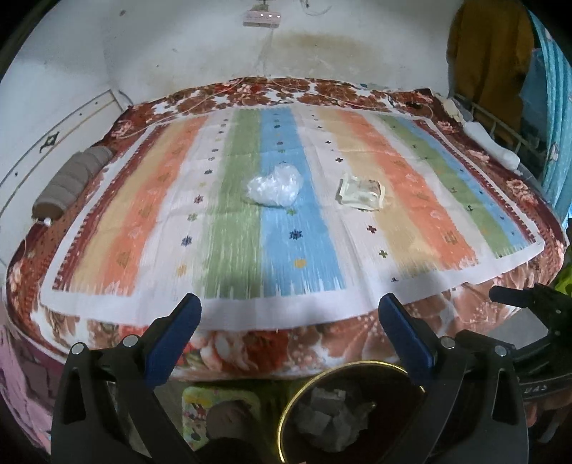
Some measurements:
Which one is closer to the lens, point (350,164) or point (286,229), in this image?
Point (286,229).
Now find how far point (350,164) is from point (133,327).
22.9 inches.
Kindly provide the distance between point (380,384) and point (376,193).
15.5 inches.
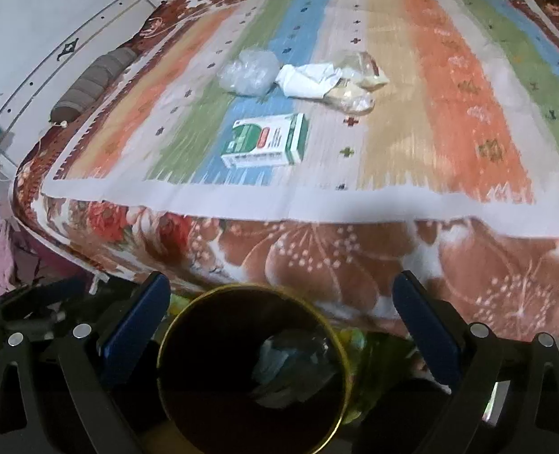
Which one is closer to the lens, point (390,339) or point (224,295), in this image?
Point (224,295).
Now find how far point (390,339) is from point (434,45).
22.6 inches.
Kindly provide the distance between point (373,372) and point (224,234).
15.9 inches.
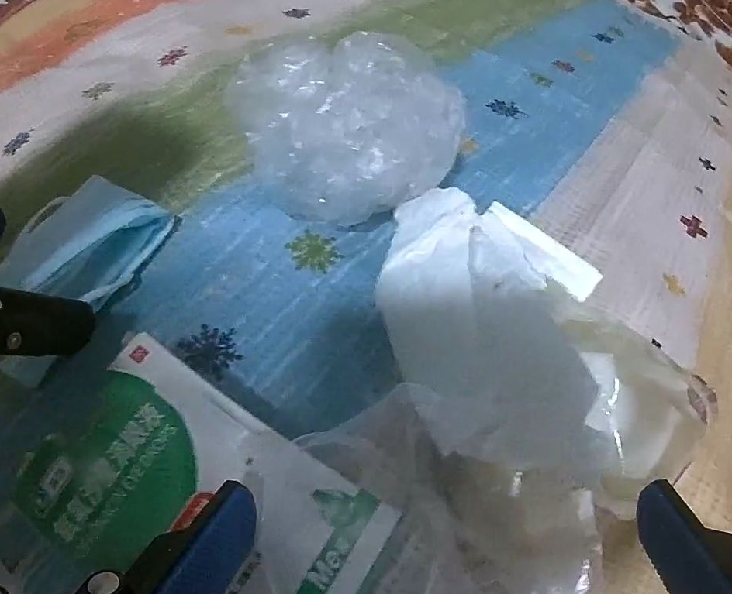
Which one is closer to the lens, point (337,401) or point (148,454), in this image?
Point (148,454).
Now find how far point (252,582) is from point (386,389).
3.3 inches.
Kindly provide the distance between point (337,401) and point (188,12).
13.5 inches.
